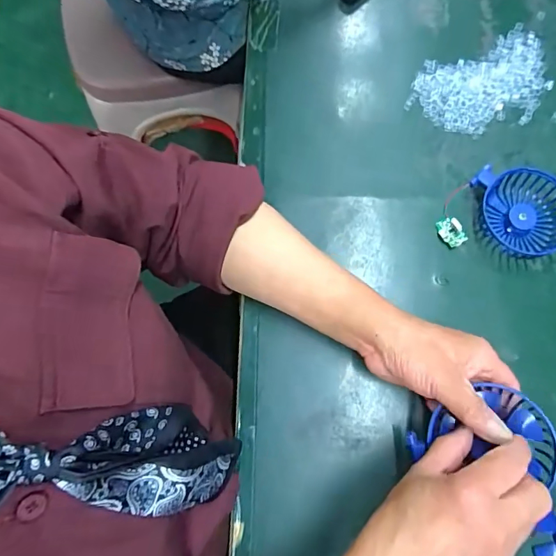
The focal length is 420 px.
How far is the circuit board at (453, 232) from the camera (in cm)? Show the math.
Endpoints: (444, 218), (458, 247)
True size ≈ 3.3 cm
Size in the image = √((458 - 444)² + (247 - 218)²) = 32 px
Distance = focal length × true size / size in the image = 420 × 3.3 / 32 = 43.3 cm
